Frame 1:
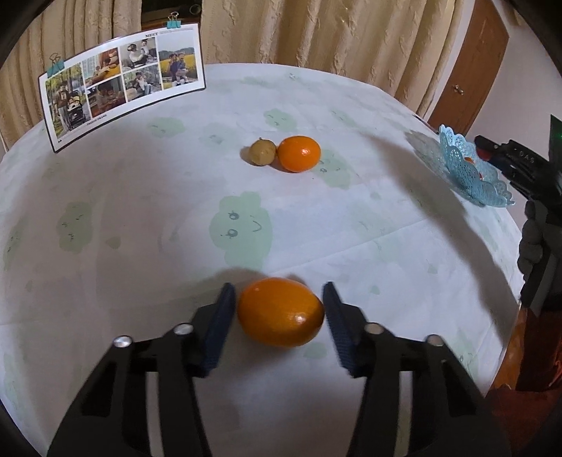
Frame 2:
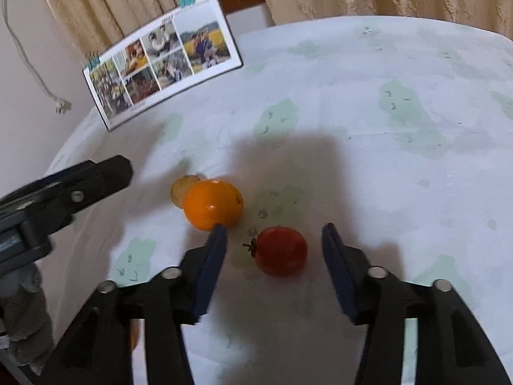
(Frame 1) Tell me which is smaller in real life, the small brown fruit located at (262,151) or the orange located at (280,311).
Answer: The small brown fruit.
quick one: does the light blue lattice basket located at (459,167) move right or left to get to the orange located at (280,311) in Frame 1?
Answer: Left.
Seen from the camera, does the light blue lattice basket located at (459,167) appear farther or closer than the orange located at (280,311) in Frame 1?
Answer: Farther.
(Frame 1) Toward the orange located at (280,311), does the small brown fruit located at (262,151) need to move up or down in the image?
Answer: Down.
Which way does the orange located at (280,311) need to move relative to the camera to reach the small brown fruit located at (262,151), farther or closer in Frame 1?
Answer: Farther.
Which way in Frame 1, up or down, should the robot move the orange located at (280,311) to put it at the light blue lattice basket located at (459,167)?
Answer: Up.
